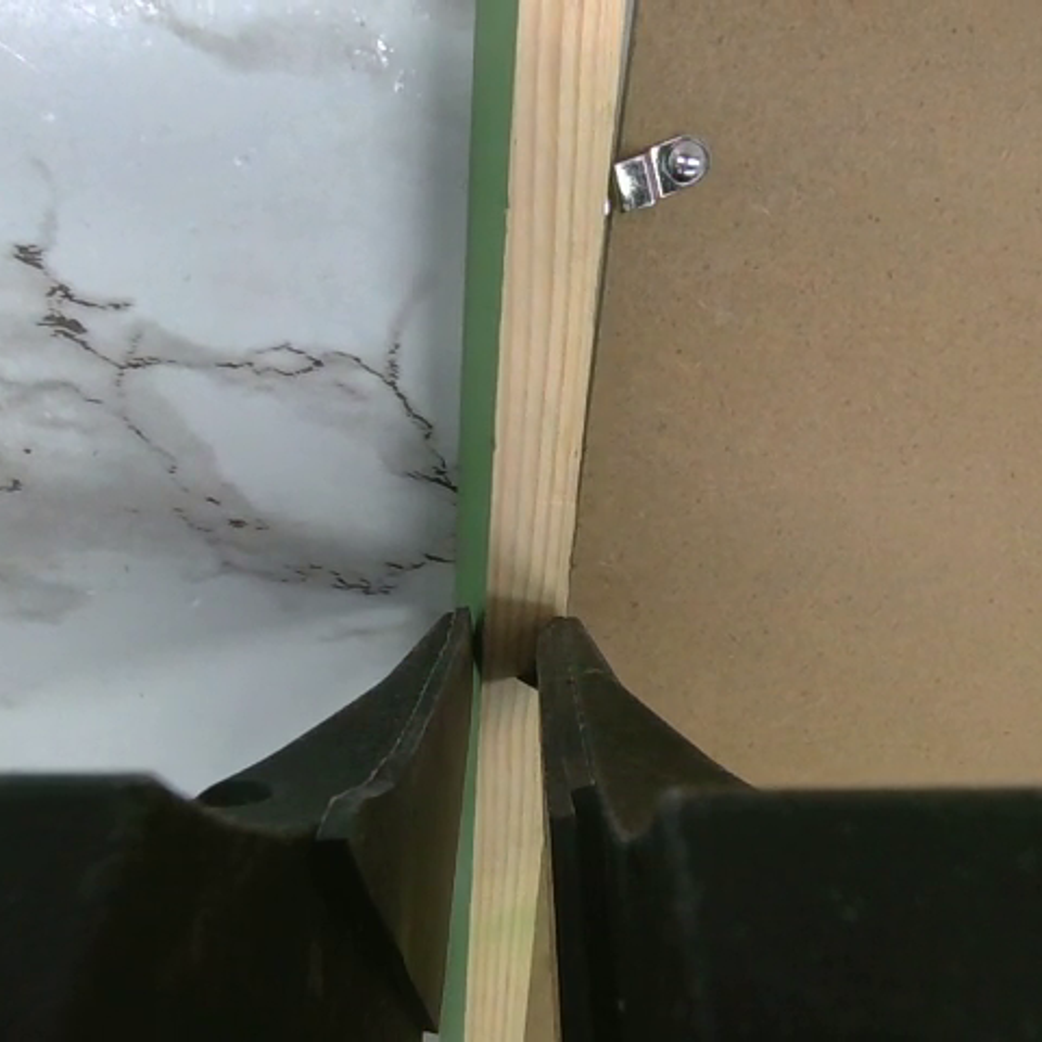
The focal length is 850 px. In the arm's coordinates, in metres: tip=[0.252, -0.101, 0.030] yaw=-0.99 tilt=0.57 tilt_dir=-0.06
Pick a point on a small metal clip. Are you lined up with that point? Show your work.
Small metal clip: pixel (676, 163)
Going straight down, the gripper lands at: (505, 628)
Offset right in the image ≈ 0.036 m
Offset up in the image ≈ 0.075 m
Image right, in the arm's axes = (cos(yaw), sin(yaw)) = (cos(-0.99), sin(-0.99)) = (0.549, -0.836)
Image up, in the arm's axes = (-sin(yaw), cos(yaw)) = (0.836, 0.549)
Move = offset right * image right + offset up * image up = 0.036 * (0.549, -0.836) + 0.075 * (0.836, 0.549) = (0.082, 0.011) m
New position = tip + move = (0.252, -0.101) + (0.082, 0.011) = (0.334, -0.090) m
Distance to move = sqrt(0.082^2 + 0.011^2) = 0.083 m
Lined up (within 0.02 m)? 0.083 >= 0.02, so no
